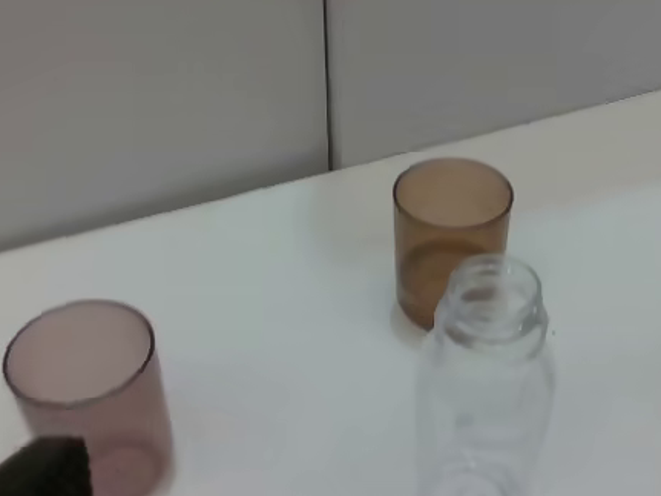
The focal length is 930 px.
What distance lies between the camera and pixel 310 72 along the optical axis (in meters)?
0.670

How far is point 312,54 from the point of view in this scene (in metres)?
0.661

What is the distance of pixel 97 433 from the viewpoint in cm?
43.2

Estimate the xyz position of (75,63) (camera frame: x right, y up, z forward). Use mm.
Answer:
(-162, 118, 603)

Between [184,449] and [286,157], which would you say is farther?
[286,157]

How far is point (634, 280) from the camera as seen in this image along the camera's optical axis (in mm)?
598

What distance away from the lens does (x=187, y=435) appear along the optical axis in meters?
0.510

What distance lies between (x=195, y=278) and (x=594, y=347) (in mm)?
255

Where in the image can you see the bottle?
(483, 410)

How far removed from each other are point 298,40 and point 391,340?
0.227m

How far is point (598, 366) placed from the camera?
540 millimetres

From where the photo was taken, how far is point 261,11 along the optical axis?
2.053ft

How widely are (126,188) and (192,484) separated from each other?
0.853 ft

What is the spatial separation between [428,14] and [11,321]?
1.145ft

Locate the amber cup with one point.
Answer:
(453, 235)

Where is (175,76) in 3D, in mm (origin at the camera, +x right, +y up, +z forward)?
(-105, 116, 634)

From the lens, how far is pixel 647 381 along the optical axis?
1.737 ft
